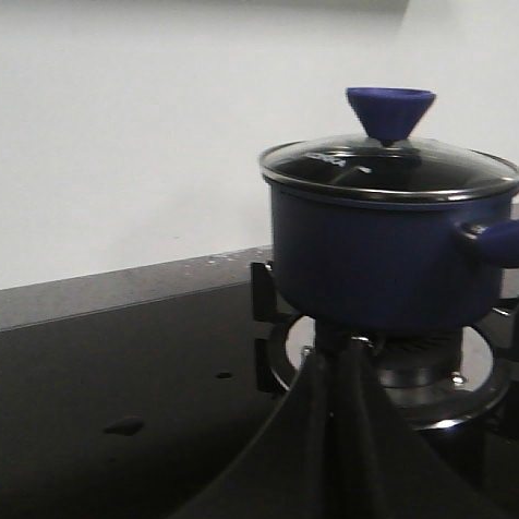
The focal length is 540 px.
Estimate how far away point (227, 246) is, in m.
0.604
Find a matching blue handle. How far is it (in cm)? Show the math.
Pixel: (388, 111)
Opposite edges: (390, 88), (390, 142)
Size in pixels = 142 - 88 = 54 px
True size ≈ 3.3 cm
Distance from the camera = focal length × true size / size in pixels = 540 × 3.3 / 54 = 33.0 cm
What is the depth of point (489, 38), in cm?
70.2
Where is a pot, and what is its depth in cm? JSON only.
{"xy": [395, 237], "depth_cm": 29.3}
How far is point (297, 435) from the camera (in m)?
0.074
